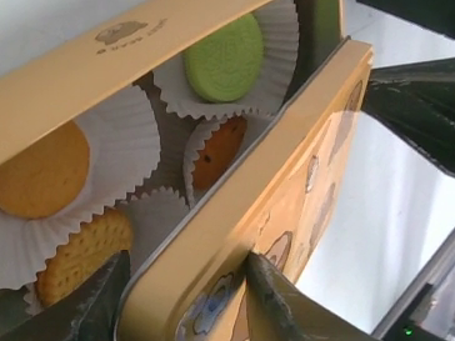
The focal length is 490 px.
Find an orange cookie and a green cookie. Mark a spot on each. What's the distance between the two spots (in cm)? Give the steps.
Orange cookie: at (41, 180), depth ≈ 18.9 cm
Green cookie: at (221, 63), depth ≈ 23.2 cm
Offset in the image plane ≈ 9.2 cm
Depth offset = 23.2 − 18.9 = 4.3 cm
Distance = √(offset in the image plane² + depth offset²) = √(9.2² + 4.3²) = 10.2 cm
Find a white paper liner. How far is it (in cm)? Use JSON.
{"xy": [278, 18], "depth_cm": 23.7}
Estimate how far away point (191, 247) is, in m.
0.12
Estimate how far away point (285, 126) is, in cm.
16.4
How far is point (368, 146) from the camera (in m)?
0.40
